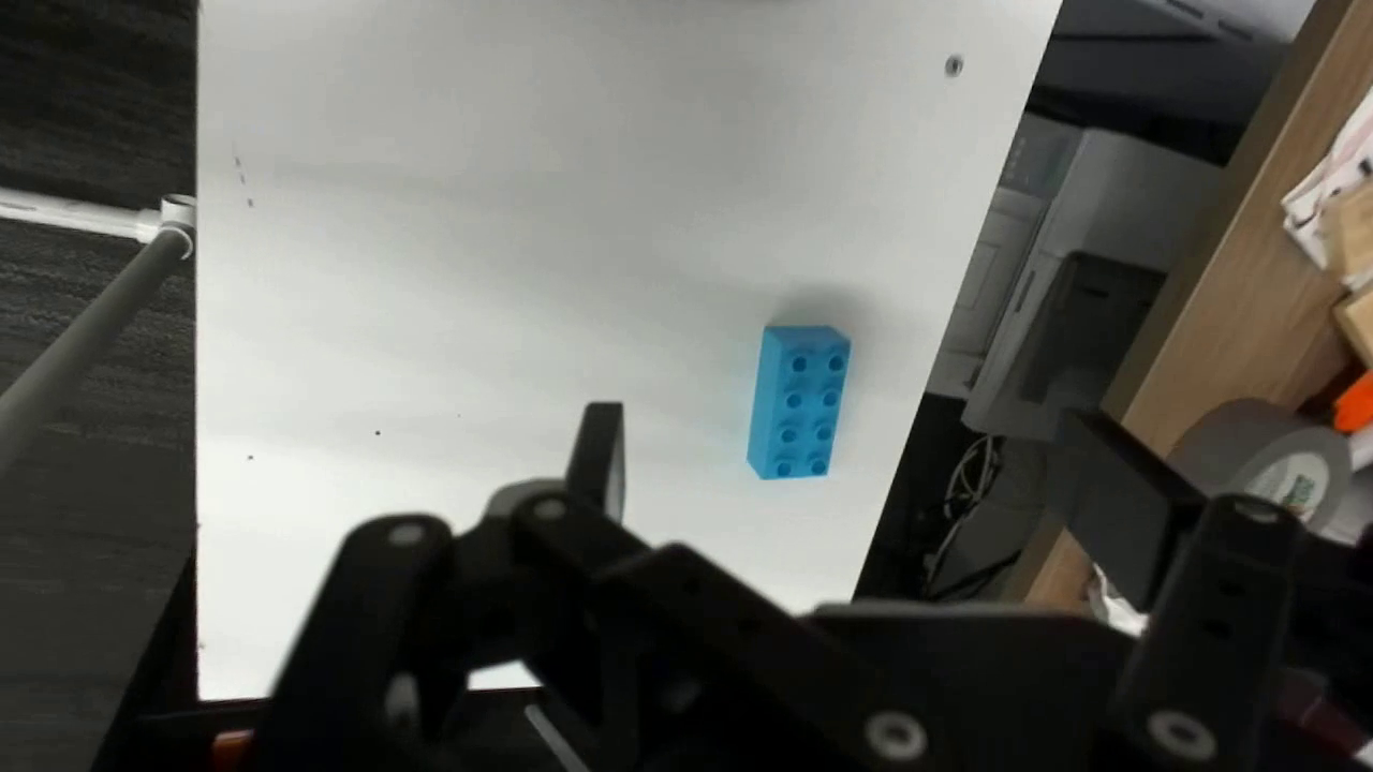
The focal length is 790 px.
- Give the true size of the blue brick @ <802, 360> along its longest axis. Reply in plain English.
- Approximately 0.064m.
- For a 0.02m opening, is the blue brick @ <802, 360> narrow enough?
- no
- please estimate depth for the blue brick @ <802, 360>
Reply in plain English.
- Looks like 0.312m.
